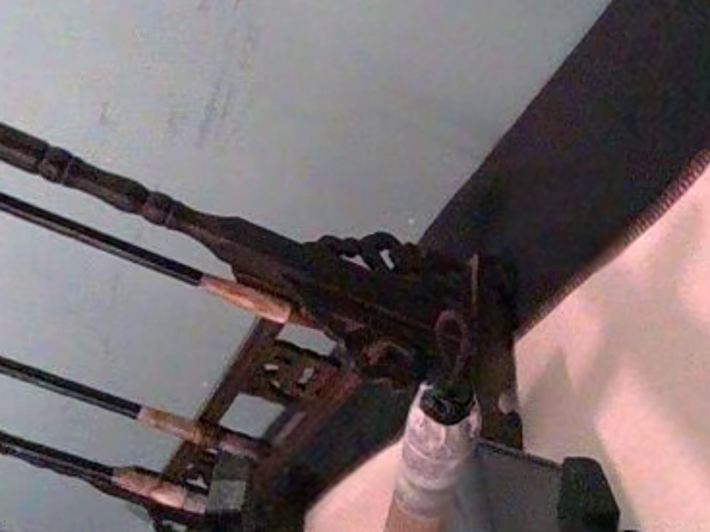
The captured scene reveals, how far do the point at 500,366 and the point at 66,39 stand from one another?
30.5 centimetres

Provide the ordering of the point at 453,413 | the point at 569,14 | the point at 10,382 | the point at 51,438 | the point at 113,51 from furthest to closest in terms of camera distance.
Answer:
1. the point at 51,438
2. the point at 10,382
3. the point at 113,51
4. the point at 569,14
5. the point at 453,413

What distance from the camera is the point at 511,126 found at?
1.434 ft

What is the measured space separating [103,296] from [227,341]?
0.106 meters

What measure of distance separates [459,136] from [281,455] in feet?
0.687

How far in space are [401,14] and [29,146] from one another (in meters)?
0.205

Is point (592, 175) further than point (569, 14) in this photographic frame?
No

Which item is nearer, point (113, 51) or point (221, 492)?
point (221, 492)

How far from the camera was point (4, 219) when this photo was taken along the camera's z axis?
1.834 feet

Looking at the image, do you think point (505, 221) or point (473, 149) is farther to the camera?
point (473, 149)

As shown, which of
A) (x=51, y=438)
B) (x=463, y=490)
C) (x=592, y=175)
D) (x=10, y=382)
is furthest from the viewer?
(x=51, y=438)

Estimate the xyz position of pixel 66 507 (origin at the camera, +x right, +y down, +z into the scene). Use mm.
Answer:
(-356, 299, 955)

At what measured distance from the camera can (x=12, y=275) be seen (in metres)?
0.610

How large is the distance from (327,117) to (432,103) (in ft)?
0.208

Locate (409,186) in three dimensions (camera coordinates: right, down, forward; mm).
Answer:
(35, -51, 487)

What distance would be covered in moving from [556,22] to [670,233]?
17.5 cm

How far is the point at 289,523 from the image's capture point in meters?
0.511

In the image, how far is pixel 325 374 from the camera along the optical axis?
1.188ft

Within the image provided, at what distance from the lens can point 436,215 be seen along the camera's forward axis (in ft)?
1.645

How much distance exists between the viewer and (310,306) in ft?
0.980

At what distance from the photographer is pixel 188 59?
1.421ft

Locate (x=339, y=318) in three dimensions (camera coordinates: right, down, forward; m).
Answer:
(-0.006, 0.020, 0.301)

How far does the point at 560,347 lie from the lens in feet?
0.970
